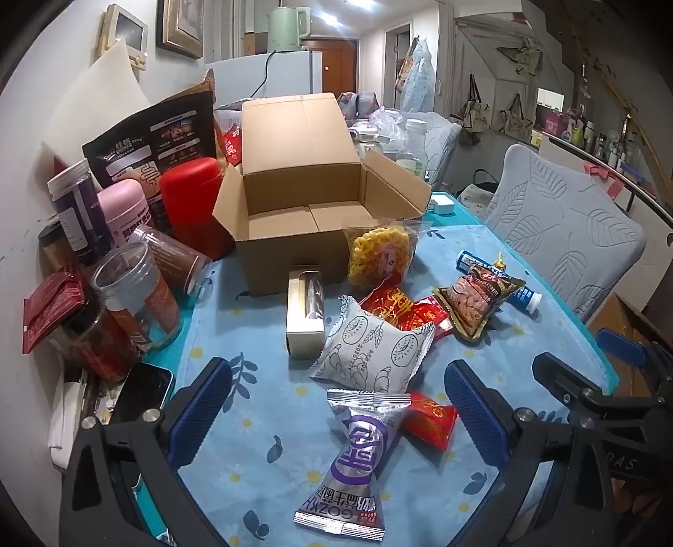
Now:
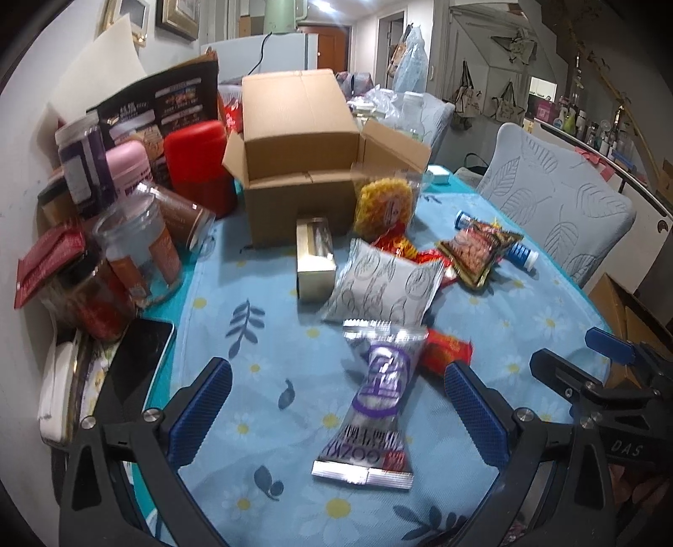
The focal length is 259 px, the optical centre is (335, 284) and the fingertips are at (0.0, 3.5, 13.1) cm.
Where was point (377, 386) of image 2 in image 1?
[353, 457]
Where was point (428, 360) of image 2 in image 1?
[410, 426]
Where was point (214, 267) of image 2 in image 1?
[211, 314]
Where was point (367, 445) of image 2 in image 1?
[342, 505]
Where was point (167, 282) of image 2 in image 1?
[165, 331]
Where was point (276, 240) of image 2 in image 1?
[270, 289]
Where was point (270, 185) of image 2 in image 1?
[262, 235]
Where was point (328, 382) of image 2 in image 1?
[314, 441]
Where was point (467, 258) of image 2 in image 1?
[464, 309]
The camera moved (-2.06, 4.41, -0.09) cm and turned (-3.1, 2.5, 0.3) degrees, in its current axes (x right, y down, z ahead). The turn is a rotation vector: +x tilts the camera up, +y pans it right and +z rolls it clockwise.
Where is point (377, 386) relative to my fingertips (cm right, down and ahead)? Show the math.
Match in image 1: (353, 457)
Lens distortion: too large to triangulate
Depth ≈ 15.5 cm
Right of the camera ≈ 2.7 cm
Down from the camera ≈ 6.5 cm
From the fingertips = (right, down, depth) − fingertips = (2.7, 6.5, 15.5) − (0.0, 3.5, 13.1) = (2.7, 3.0, 2.4) cm
Between the fingers? no
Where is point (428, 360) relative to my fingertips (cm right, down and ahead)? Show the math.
Match in image 1: (410, 426)
Lens distortion: too large to triangulate
Depth ≈ 19.5 cm
Right of the camera ≈ 7.6 cm
Down from the camera ≈ 6.2 cm
From the fingertips = (right, down, depth) − fingertips = (7.6, 6.2, 19.5) − (0.0, 3.5, 13.1) = (7.6, 2.7, 6.4) cm
Between the fingers? no
